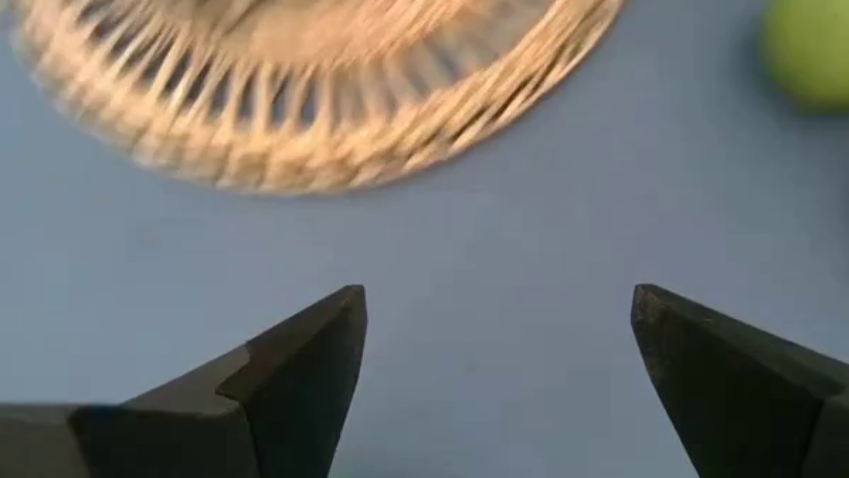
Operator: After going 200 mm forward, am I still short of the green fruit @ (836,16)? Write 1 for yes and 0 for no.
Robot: 0
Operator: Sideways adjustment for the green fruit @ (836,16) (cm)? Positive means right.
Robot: 13.5
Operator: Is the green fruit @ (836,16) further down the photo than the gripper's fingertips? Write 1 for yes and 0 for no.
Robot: 0
